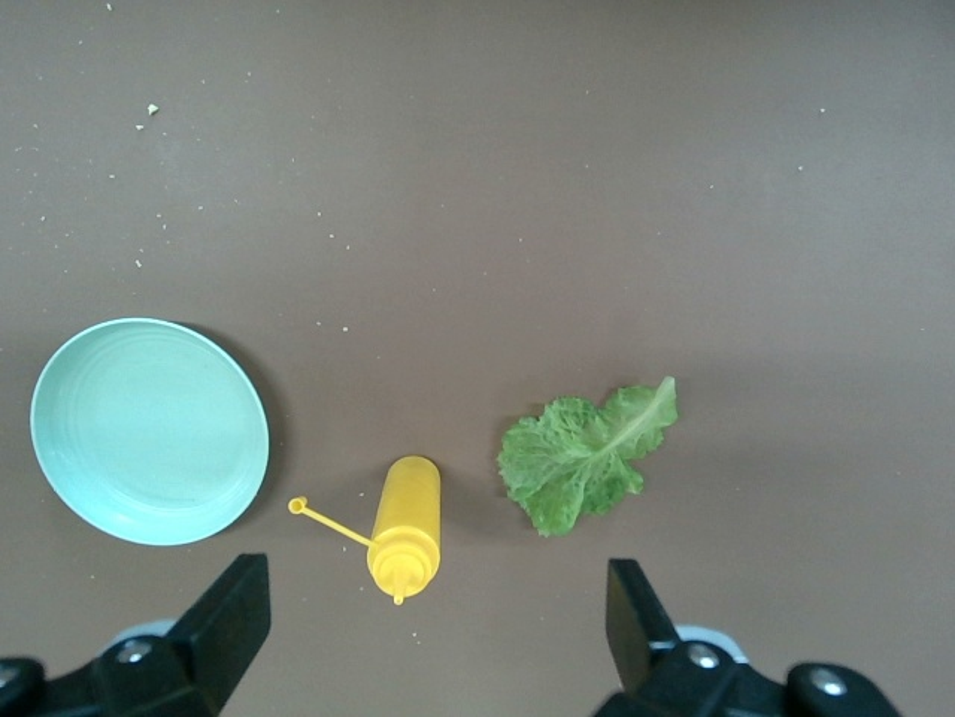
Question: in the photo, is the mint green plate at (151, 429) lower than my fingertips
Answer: no

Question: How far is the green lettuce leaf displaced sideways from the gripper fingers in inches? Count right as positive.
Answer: 3.3

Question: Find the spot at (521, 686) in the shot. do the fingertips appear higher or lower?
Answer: higher

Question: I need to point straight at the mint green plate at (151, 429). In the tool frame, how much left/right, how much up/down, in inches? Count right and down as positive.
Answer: (-10.8, 1.5)

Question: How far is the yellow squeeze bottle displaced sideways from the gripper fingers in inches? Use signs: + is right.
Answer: -1.4

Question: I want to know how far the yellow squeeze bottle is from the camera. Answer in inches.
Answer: 14.7

